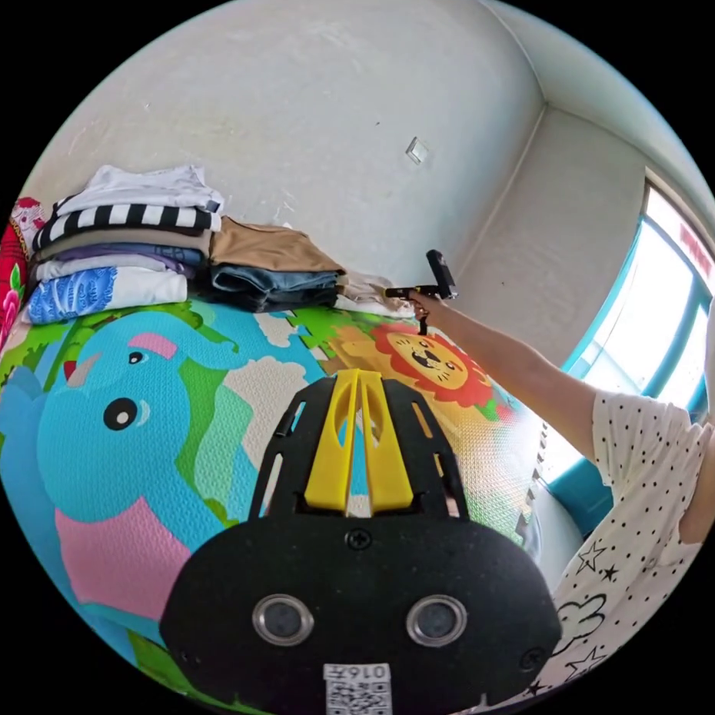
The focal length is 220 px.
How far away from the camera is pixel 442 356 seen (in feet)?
2.29

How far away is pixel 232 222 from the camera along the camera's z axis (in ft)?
1.85

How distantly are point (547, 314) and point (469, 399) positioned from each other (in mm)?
1607

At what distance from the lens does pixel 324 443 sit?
0.08m

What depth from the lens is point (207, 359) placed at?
0.32m

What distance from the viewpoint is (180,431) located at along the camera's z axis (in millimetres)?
207

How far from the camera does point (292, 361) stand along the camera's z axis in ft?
1.33

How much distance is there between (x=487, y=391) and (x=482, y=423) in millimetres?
197

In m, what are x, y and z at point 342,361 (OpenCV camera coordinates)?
(-0.033, 0.009, 0.467)

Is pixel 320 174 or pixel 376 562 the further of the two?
pixel 320 174

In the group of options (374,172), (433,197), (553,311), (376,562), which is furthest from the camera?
(553,311)

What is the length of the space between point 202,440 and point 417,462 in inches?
10.40

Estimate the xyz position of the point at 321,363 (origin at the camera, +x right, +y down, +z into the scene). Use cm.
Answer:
(-7.3, 1.1, 43.6)

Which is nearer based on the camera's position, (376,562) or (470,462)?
(376,562)

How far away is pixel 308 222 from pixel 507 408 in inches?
40.83

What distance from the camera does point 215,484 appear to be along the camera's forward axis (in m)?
0.18

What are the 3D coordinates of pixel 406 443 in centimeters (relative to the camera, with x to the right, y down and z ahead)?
(1.8, 3.2, 7.7)

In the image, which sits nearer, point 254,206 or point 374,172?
point 254,206

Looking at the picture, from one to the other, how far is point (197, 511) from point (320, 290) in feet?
1.95

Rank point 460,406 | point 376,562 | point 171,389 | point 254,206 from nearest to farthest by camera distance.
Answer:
point 376,562, point 171,389, point 460,406, point 254,206

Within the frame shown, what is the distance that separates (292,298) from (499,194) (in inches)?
80.39

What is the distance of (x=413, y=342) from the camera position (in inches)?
27.55

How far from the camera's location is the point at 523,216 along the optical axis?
1.31 m
